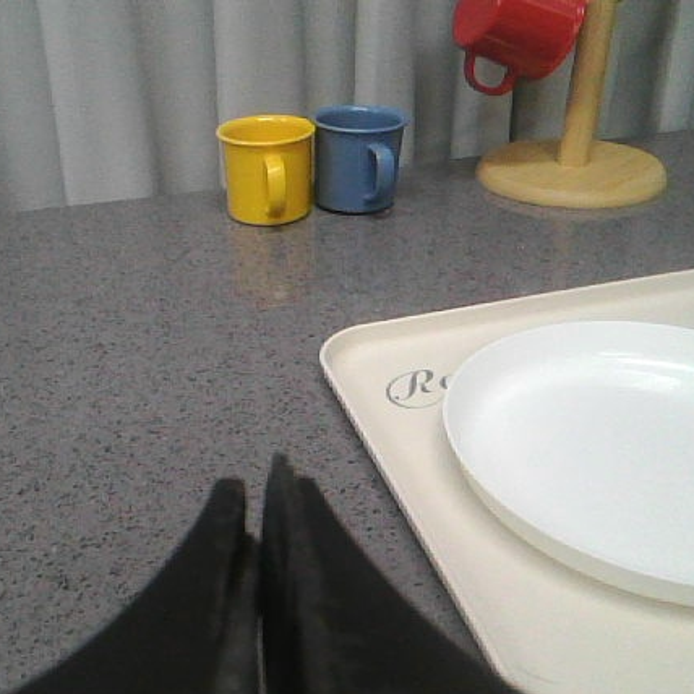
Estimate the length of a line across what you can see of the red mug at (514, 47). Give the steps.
True size ≈ 7.6 cm
Edge pixels: (462, 47), (571, 47)
Apparent size = 571 - 462 = 109 px
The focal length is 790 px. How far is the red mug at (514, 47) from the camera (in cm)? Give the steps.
Depth = focal length · true size / apparent size = 790 · 7.6 / 109 = 55.1 cm
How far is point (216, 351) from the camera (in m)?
0.46
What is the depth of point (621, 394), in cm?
39.5
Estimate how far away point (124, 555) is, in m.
0.32
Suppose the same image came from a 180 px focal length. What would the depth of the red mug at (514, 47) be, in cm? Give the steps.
Depth = focal length · true size / apparent size = 180 · 7.6 / 109 = 12.6 cm
